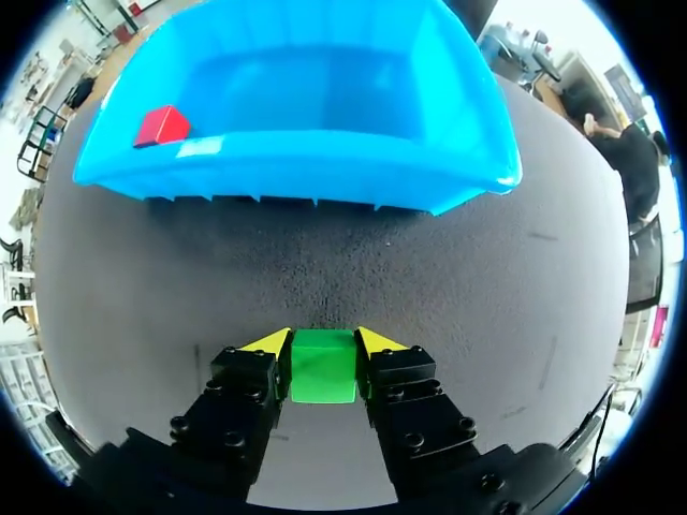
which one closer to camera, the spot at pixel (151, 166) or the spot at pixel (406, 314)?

The spot at pixel (151, 166)

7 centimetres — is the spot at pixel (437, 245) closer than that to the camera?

No

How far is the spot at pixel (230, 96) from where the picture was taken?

13.6 centimetres

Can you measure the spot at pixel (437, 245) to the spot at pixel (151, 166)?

15.1 centimetres

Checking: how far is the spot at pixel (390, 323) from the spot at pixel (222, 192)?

12.1 centimetres

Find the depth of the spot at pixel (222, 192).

11.6 centimetres

